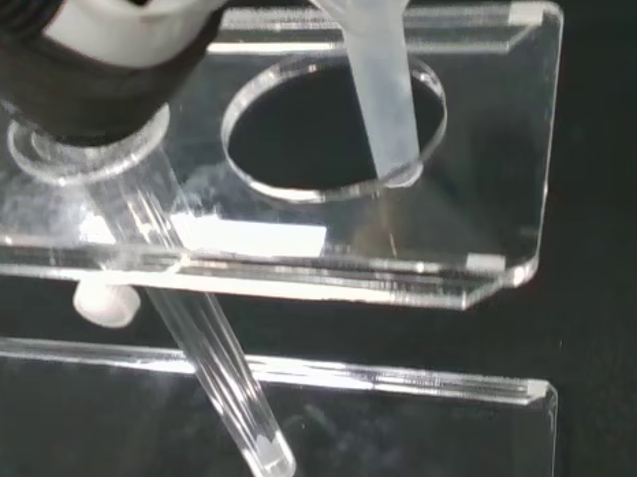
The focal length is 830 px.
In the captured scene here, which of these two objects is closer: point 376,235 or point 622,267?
point 376,235

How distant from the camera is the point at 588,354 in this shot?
0.32m

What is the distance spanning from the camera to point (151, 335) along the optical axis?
374 mm

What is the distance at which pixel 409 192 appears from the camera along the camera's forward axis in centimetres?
15.1

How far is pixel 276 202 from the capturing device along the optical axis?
0.16 meters

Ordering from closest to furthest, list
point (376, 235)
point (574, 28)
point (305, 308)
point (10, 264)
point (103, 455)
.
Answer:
1. point (376, 235)
2. point (10, 264)
3. point (103, 455)
4. point (305, 308)
5. point (574, 28)

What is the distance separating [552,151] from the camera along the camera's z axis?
399mm

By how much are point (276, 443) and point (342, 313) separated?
79mm

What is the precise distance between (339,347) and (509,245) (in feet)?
0.71

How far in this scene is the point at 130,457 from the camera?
0.33 m

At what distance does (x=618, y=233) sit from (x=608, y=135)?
61 mm

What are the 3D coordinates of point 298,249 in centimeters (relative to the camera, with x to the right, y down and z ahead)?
(-0.4, 0.2, 14.9)

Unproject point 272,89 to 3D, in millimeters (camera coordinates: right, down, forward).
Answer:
(-10, -32, 181)

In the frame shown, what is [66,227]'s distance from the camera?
6.48 inches

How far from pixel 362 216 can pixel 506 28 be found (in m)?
0.06

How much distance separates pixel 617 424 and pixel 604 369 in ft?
0.08

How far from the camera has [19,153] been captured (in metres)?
0.18

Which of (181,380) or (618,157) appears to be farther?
(618,157)

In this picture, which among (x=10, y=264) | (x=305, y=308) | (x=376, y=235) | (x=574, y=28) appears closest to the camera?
(x=376, y=235)

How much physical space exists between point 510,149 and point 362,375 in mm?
198

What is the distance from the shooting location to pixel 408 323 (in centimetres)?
35.1

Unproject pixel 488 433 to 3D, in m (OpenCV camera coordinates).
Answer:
(0.063, 0.073, 0.309)
